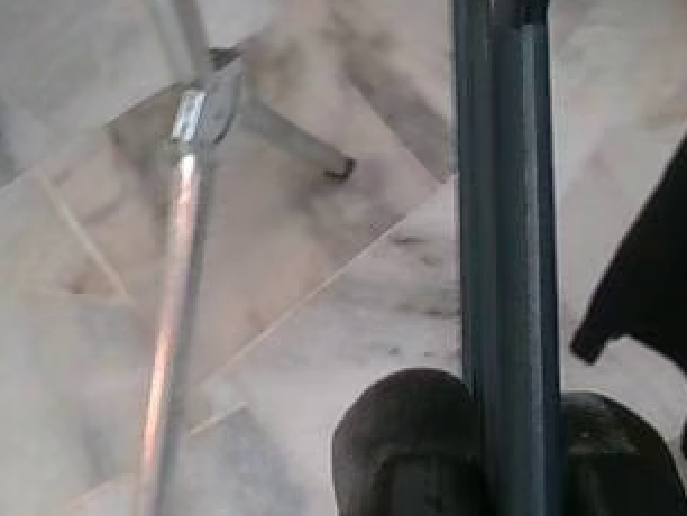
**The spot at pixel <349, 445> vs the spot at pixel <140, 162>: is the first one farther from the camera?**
nope

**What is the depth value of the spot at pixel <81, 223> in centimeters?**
95.8 cm

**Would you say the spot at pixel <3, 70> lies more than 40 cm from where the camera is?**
yep

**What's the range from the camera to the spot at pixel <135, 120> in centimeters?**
104.0 cm

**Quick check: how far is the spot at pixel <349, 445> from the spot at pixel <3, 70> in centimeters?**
108.4 cm

